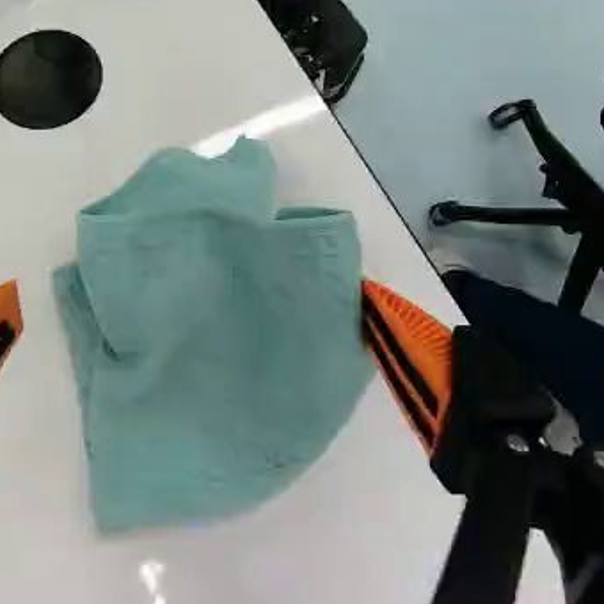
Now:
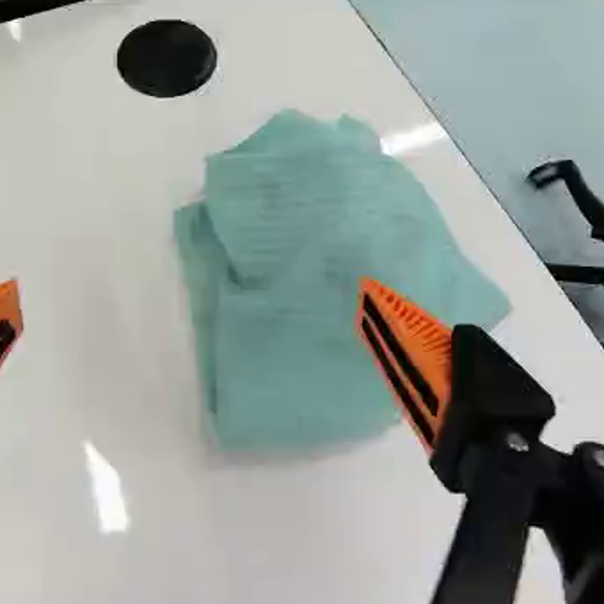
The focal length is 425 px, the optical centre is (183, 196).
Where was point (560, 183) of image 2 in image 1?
[519, 123]
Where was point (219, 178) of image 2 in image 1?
[90, 242]
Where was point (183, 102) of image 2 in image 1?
[65, 133]
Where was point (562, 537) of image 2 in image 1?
on the gripper
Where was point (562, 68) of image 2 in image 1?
out of view
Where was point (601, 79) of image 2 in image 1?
[565, 6]
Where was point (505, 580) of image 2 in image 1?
on the gripper
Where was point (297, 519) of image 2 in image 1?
[186, 585]
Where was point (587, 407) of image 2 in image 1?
hidden
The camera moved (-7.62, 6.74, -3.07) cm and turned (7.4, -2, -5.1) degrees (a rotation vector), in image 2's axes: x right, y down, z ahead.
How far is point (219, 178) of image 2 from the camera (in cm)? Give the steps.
In image 1: (90, 242)
Lens distortion: small
Without the rotation = (90, 242) rotated by (-7.4, 2, 5.1) degrees = (97, 290)
Parallax in x = 97 - 219 = -122 px
Pixels from centre = 97 - 183 = -86 px
Depth = (focal length * move right - pixels from centre * move ahead) / parallax = (425 * (-7.62) - (-86) * (-3.07)) / (-122) = (-3238.5 - 264.02) / (-122) = -3502.52 / (-122) = 28.7 cm
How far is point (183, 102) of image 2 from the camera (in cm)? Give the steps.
In image 1: (65, 133)
Lens distortion: small
Without the rotation = (65, 133) rotated by (-7.4, 2, 5.1) degrees = (86, 179)
Parallax in x = 86 - 183 = -97 px
Pixels from centre = 86 - 183 = -97 px
Depth = (focal length * move right - pixels from centre * move ahead) / parallax = (425 * (-7.62) - (-97) * (-3.07)) / (-97) = (-3238.5 - 297.79) / (-97) = -3536.29 / (-97) = 36.5 cm
